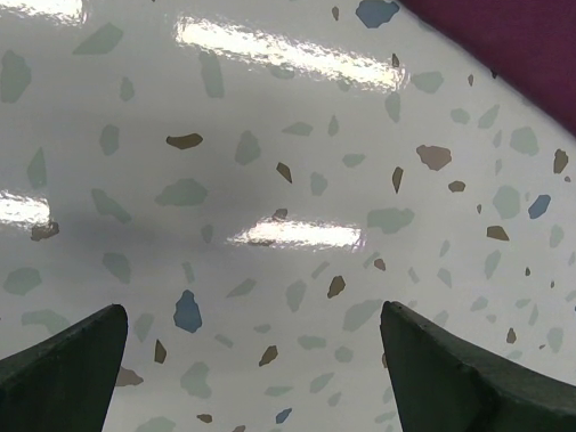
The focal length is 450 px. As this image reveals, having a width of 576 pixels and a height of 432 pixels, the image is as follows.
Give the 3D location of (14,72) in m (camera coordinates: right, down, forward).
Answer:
(-0.095, -0.050, 0.154)

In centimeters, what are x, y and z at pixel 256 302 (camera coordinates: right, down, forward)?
(-1.5, 4.1, 21.1)

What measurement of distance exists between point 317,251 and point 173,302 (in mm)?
71

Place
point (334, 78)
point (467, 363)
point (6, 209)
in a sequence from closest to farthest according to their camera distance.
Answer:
point (467, 363) < point (6, 209) < point (334, 78)

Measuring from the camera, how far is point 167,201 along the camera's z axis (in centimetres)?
18.3

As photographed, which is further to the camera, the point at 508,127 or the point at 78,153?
the point at 508,127

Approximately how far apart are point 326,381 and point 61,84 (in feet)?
0.618

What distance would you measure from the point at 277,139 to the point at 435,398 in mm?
124

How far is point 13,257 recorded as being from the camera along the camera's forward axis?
0.170 m

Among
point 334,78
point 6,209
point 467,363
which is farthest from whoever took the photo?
point 334,78

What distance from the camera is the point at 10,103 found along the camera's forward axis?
156 mm

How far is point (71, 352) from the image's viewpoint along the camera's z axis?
4.07 inches

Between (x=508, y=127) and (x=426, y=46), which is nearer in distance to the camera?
(x=426, y=46)

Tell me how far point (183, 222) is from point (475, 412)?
13.7 centimetres

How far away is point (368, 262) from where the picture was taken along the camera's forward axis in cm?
22.5

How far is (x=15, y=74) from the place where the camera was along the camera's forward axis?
6.07 inches

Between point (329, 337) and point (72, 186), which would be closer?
point (72, 186)

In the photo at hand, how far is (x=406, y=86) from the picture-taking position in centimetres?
20.4

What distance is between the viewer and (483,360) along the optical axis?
0.304 ft

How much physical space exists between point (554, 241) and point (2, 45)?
0.288 m

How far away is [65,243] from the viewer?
0.175 meters

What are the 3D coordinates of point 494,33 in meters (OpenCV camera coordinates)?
(0.093, -0.082, 0.204)

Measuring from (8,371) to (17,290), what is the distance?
0.101 meters
